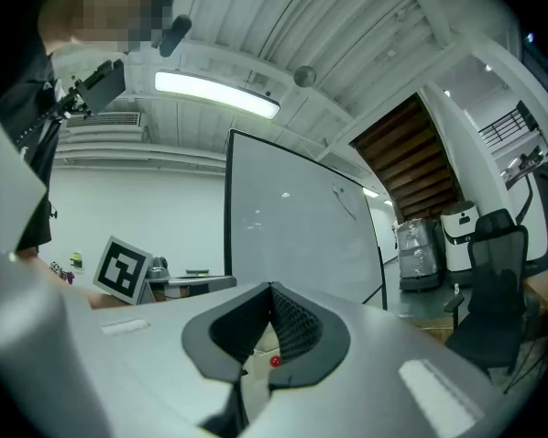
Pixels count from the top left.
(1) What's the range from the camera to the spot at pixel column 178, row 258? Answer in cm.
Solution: 159.9 centimeters
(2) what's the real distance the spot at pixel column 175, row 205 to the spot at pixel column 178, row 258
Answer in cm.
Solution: 76.4 centimeters
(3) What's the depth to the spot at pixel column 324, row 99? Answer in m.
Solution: 1.176 meters
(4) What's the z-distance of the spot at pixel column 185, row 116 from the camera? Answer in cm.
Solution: 134.0 centimeters
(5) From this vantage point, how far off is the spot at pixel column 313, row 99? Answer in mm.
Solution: 1184 millimeters
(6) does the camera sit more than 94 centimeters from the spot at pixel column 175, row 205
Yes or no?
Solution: Yes
